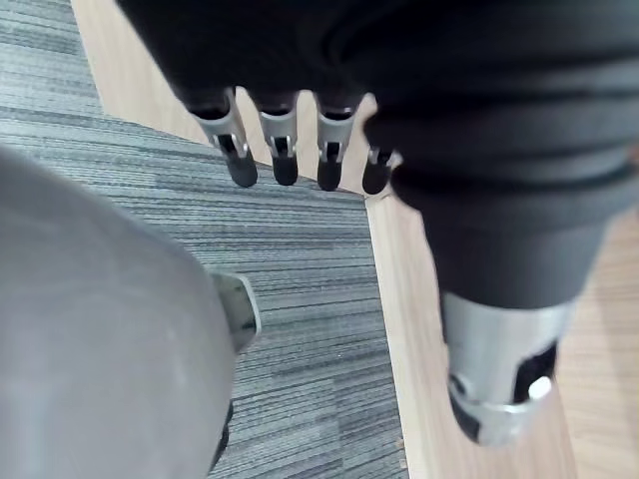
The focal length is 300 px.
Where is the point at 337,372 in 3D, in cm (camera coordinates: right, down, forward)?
(1.7, 20.1, 48.8)

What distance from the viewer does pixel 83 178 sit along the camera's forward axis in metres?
0.398

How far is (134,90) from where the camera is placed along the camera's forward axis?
32.5 cm

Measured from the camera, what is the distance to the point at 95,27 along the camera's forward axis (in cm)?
25.5

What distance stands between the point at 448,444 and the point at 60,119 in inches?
28.92

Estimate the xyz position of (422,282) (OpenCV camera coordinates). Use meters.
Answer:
(0.167, 0.061, 0.526)

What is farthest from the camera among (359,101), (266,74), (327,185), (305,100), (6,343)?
(305,100)

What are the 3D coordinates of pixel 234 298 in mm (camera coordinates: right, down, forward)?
(-23, 13, 75)

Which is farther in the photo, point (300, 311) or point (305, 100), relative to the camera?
point (300, 311)

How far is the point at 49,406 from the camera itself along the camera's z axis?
1.39 inches

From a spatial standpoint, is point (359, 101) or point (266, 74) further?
point (359, 101)

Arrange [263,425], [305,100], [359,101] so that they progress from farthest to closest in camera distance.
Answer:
1. [263,425]
2. [305,100]
3. [359,101]

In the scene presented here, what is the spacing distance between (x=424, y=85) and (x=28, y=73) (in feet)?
1.903

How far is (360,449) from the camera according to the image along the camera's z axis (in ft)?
1.564

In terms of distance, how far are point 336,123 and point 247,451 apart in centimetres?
45.1

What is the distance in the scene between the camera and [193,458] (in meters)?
0.054

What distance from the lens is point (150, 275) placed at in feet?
0.163

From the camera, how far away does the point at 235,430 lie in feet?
1.337

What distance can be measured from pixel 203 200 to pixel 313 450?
16.02 inches

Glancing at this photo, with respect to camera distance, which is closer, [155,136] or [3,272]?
[3,272]

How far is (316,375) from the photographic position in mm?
472

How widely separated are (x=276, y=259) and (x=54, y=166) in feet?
1.019

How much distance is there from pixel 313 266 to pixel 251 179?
0.357 metres
